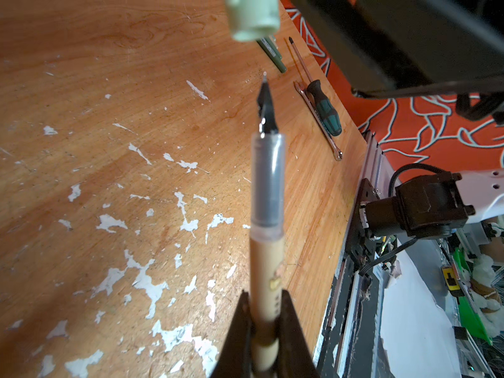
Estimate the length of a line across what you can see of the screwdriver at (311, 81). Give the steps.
True size ≈ 21.5 cm
Endpoints: (289, 37), (338, 134)
Apparent size = √((338 - 289)² + (134 - 37)²) = 109 px
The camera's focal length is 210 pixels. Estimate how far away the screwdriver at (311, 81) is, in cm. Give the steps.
Depth = focal length · true size / apparent size = 210 · 21.5 / 109 = 41.4 cm
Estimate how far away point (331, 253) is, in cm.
31.9
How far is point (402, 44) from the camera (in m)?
0.062
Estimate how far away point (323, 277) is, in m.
0.291
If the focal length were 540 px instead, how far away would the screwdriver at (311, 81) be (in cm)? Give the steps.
Depth = focal length · true size / apparent size = 540 · 21.5 / 109 = 106.5 cm
